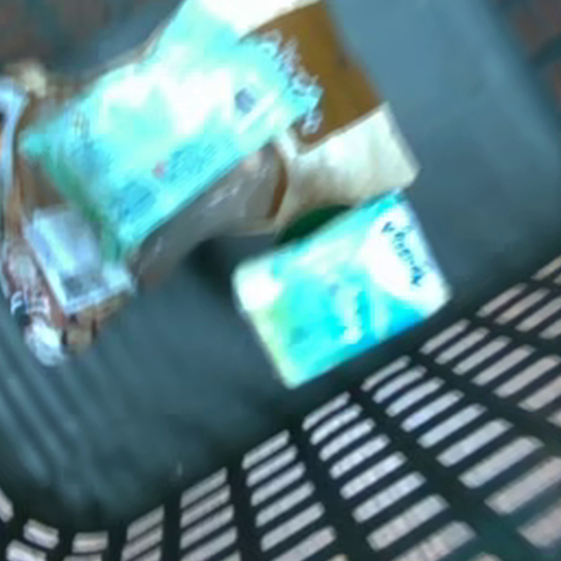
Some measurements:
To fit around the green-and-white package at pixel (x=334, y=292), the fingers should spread 5 cm.
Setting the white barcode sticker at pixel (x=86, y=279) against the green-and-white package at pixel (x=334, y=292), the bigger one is the green-and-white package.
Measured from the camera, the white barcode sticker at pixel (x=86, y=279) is 35 cm away.
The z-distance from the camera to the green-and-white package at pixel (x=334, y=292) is 28 cm.
